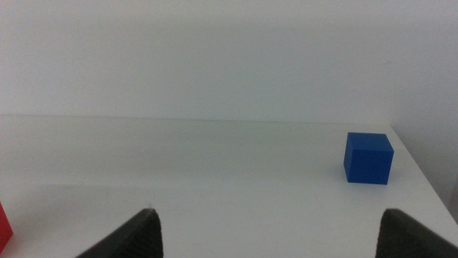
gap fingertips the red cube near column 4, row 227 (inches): 13.8
